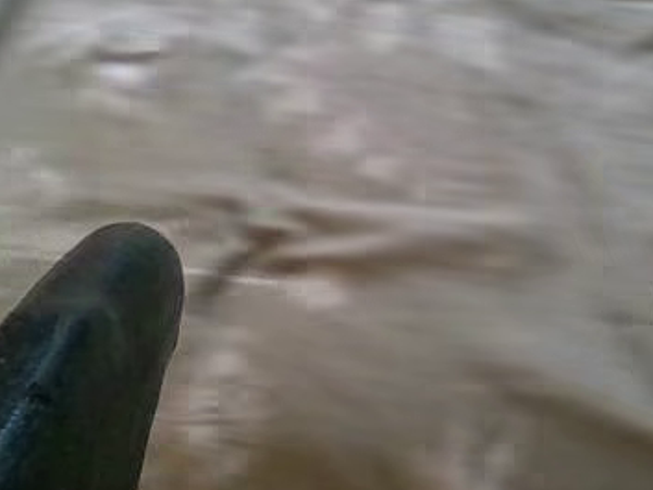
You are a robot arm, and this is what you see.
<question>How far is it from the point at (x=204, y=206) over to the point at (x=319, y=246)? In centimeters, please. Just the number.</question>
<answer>5.3</answer>
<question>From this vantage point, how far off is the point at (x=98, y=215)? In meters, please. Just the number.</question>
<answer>0.323</answer>
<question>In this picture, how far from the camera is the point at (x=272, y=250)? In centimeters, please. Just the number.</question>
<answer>31.9</answer>
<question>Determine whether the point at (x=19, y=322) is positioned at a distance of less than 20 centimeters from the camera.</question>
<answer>Yes</answer>
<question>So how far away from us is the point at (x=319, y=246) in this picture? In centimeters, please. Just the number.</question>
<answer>31.9</answer>
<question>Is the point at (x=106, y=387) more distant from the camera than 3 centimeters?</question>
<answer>Yes</answer>
